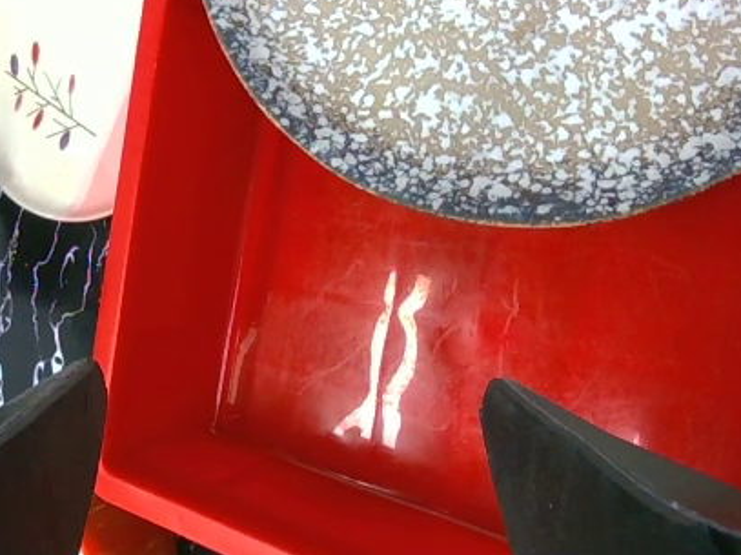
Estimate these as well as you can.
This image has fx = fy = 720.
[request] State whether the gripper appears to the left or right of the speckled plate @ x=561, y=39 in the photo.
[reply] left
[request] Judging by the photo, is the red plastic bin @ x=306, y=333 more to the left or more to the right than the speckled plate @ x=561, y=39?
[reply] left
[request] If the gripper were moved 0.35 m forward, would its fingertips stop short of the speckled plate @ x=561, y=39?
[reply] no
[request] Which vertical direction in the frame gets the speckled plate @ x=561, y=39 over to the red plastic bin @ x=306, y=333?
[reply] down
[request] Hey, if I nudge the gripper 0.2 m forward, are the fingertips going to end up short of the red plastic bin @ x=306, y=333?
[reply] no
